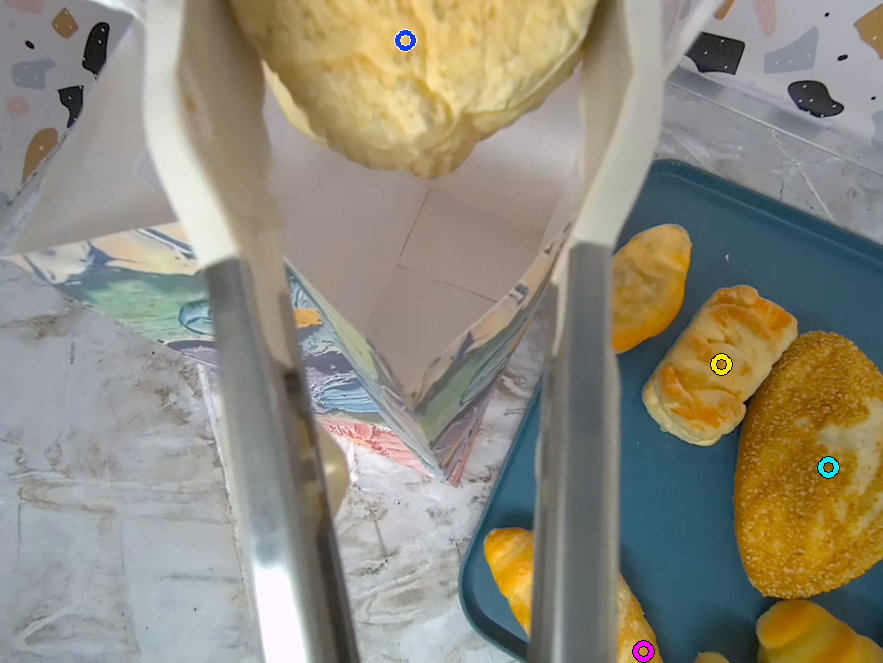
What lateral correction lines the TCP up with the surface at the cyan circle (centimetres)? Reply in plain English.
23.0 centimetres to the right to line up with the surface at the cyan circle.
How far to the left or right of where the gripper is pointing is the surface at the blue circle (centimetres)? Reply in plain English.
0.6 centimetres to the left, roughly.
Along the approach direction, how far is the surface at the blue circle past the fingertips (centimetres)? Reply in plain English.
That'd be 3.3 centimetres.
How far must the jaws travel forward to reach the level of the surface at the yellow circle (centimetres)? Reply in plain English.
About 21.7 centimetres, forward only.
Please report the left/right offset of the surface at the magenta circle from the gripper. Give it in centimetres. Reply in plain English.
Just about 11.8 centimetres to the right.
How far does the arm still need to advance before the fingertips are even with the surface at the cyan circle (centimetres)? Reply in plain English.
I'd say 16.7 centimetres.
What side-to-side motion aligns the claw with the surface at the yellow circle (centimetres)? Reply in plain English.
18.2 centimetres to the right, more or less.
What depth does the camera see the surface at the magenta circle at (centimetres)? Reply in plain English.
It's 28.6 centimetres away.
